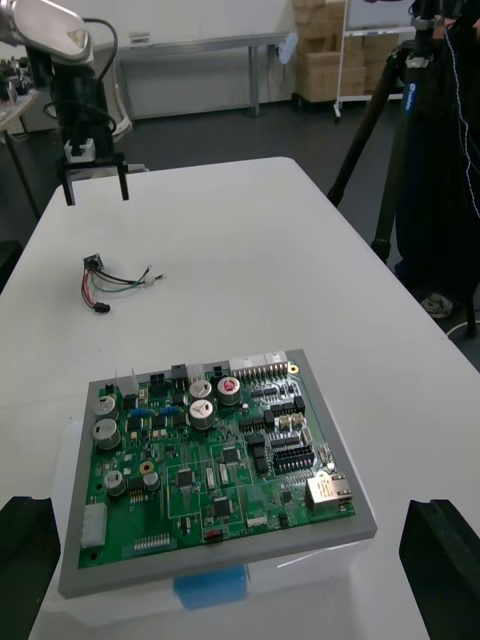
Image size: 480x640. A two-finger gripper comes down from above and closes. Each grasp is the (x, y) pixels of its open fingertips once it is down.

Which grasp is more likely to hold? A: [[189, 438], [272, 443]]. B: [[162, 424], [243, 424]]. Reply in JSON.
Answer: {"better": "B", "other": "slips"}

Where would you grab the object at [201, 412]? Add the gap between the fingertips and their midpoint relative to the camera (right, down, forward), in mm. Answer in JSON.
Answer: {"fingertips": [[179, 416], [227, 422]], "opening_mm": 38, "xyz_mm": [-24, 75, 301]}

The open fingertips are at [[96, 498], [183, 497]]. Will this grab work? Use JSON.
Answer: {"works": false, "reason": "slips"}

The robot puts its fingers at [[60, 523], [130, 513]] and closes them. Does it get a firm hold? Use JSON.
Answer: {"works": true}

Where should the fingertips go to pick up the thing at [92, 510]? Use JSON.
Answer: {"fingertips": [[69, 527], [120, 519]]}

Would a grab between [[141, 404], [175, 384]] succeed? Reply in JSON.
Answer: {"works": false, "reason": "misses"}

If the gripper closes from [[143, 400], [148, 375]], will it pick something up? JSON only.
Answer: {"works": false, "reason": "slips"}

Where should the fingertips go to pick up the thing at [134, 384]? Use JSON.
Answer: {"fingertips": [[112, 398], [148, 381]]}

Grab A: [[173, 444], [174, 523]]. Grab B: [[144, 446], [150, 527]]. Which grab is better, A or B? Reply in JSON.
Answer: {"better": "B", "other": "misses"}

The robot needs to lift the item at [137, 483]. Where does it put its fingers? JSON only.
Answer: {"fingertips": [[132, 509], [136, 462]]}

